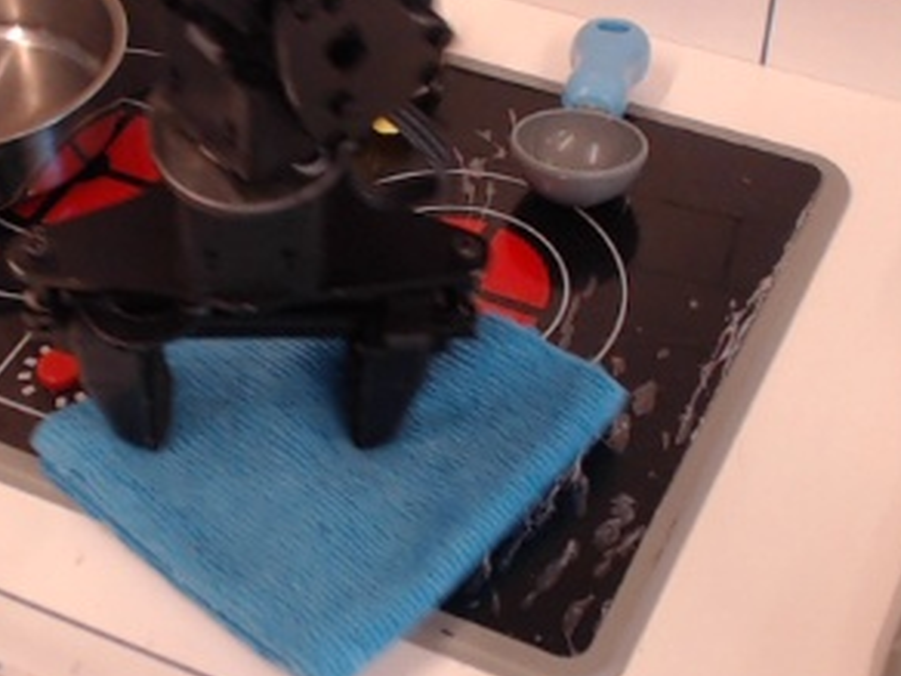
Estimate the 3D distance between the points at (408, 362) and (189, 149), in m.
0.083
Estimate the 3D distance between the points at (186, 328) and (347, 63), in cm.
10.6
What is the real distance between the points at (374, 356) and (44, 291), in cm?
7.4
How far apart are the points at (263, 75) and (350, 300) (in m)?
0.100
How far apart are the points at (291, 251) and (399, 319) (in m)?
0.039
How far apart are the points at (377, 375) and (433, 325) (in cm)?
1.9
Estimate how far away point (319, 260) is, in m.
0.403
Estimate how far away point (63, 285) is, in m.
0.409
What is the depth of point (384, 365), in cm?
41.9
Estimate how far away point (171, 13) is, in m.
0.337
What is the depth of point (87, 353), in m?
0.410
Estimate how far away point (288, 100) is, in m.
0.341
